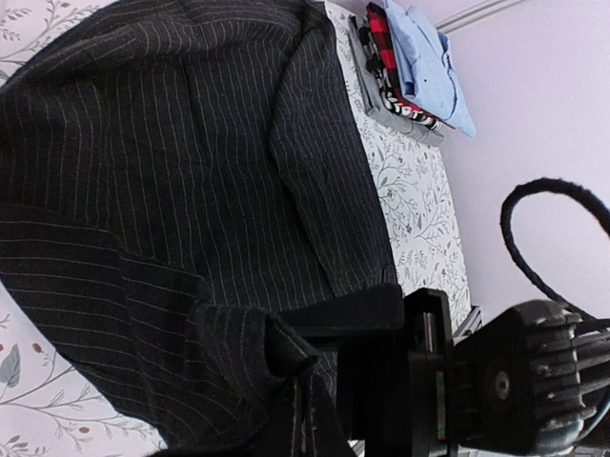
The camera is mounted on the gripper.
How much distance separates the camera from the spot at (150, 228), in inches?
Roughly 9.5 inches
what depth is the spot at (385, 296) at
I need it in inches.
Roughly 5.0 inches
I'd like the distance from the camera to the spot at (62, 281). I need it in inches.
Roughly 6.7 inches
Has the spot at (306, 171) got more than 6 inches of space between it and the camera? Reply YES or NO.
YES
Give the depth of the spot at (176, 398) relative to the camera. I need it in inches.
Roughly 7.2 inches
Is the separation between the spot at (442, 92) and the camera under 32 inches? Reply YES or NO.
YES
Depth of the spot at (274, 219) from the viewer, in inches?
Roughly 13.0 inches
